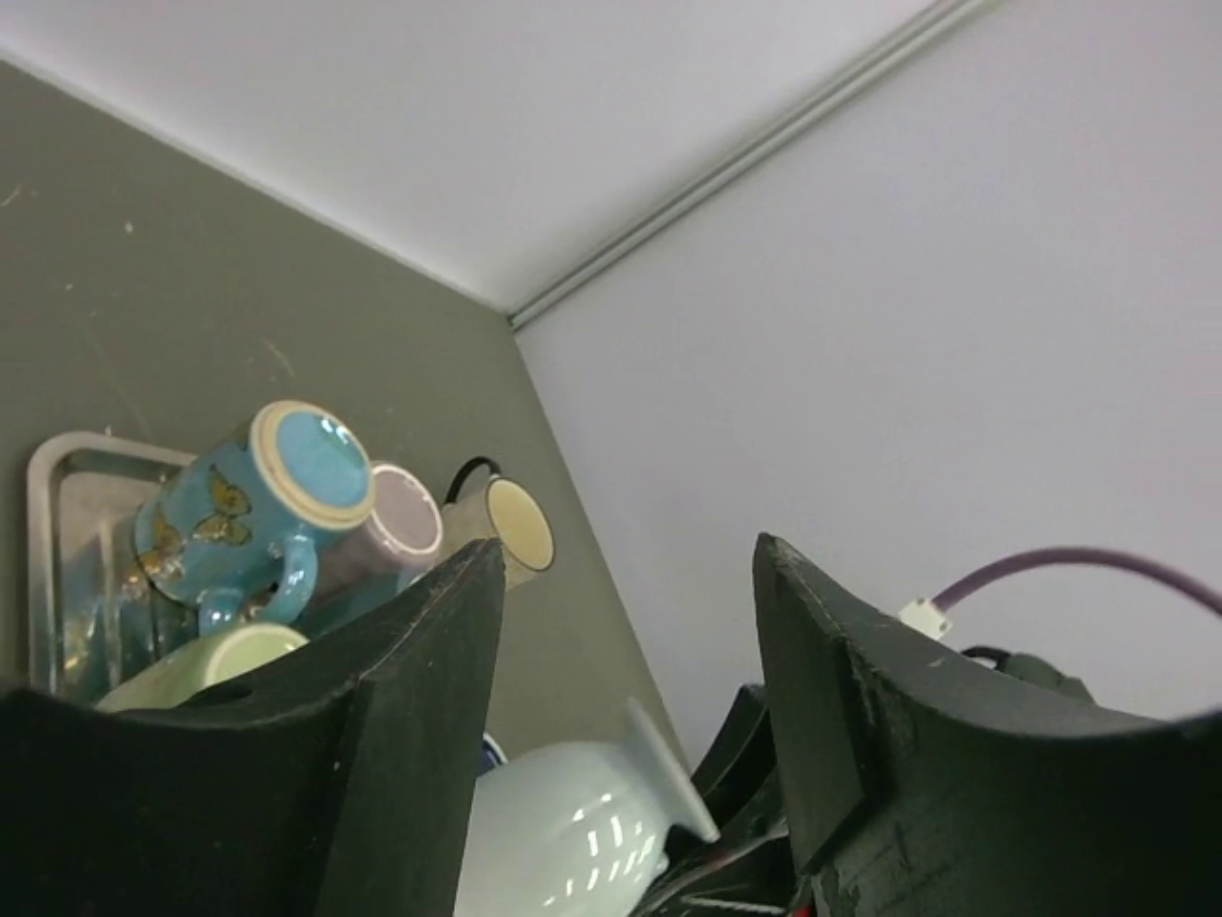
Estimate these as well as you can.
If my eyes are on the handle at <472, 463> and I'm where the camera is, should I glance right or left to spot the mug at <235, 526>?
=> left
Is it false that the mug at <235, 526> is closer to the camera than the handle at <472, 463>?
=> no
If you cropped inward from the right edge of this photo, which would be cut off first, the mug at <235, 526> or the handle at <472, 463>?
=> the handle
